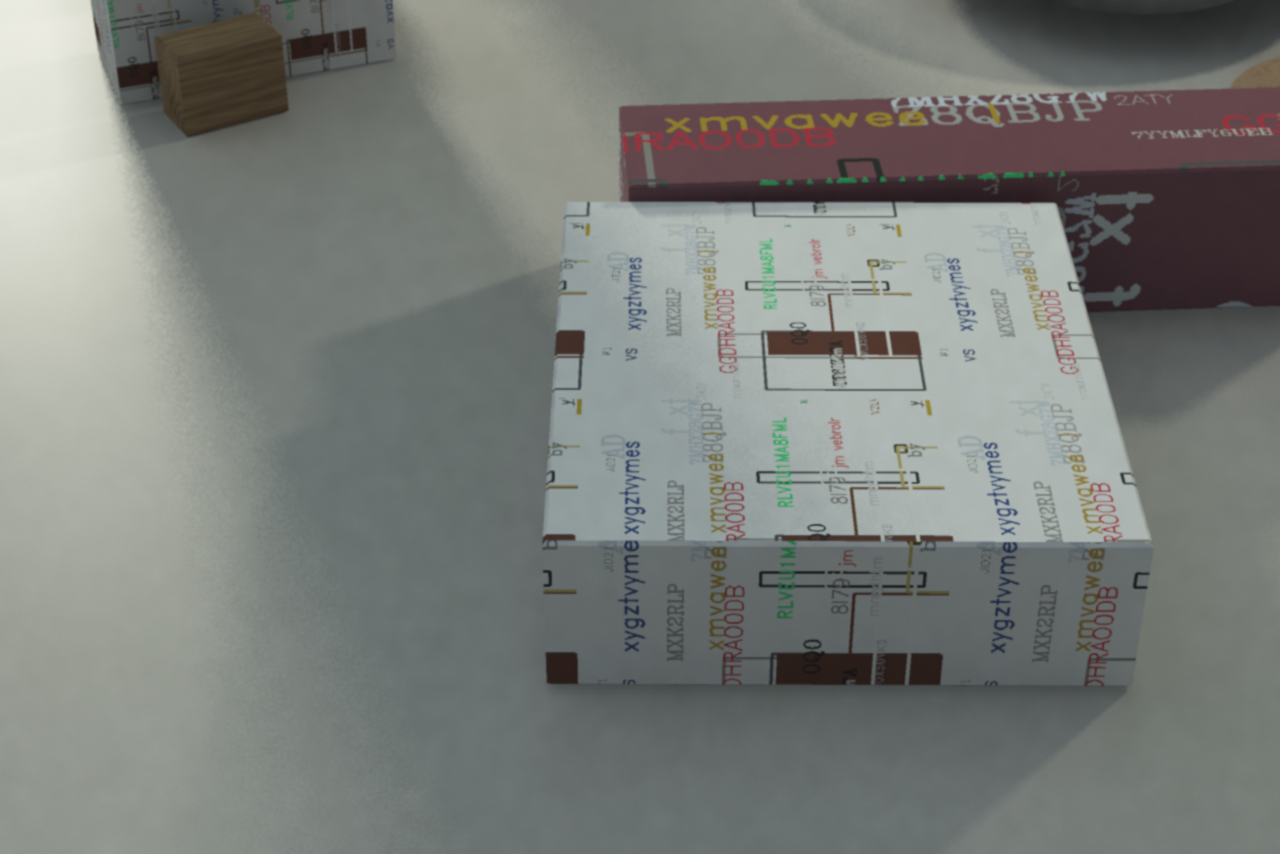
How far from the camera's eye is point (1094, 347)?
0.539m

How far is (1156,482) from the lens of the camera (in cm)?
56.2

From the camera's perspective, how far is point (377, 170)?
27.16 inches

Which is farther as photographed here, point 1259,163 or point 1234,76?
point 1234,76

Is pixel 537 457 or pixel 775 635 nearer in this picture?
pixel 775 635

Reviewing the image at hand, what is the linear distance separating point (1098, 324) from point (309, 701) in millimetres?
245

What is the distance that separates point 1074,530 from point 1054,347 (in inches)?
2.74

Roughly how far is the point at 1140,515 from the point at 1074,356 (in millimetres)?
61

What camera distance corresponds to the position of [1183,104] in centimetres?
63.0

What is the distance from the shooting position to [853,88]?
733 mm

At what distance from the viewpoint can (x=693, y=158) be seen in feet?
1.987

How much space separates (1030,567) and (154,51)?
0.360 metres

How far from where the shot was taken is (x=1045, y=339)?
54.2 centimetres

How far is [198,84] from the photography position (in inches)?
27.49

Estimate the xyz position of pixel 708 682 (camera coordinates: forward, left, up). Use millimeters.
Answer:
(501, -15, -55)

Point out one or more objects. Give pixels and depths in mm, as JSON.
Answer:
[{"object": "block", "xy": [222, 74], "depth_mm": 701}]

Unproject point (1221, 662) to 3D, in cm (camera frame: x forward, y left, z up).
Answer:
(50.8, -12.7, -5.2)
